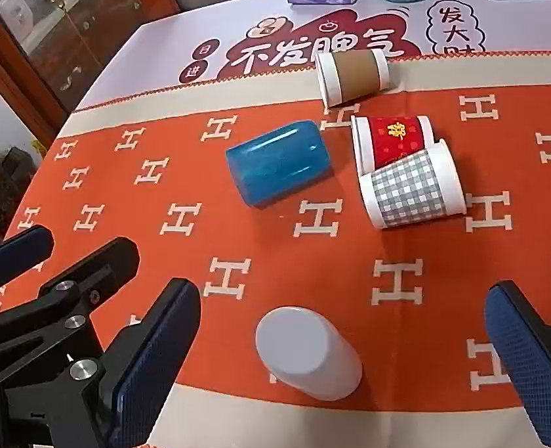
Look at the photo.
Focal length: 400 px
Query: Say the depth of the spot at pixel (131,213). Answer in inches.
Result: 21.1
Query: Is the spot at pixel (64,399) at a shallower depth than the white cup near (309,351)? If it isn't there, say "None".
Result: Yes
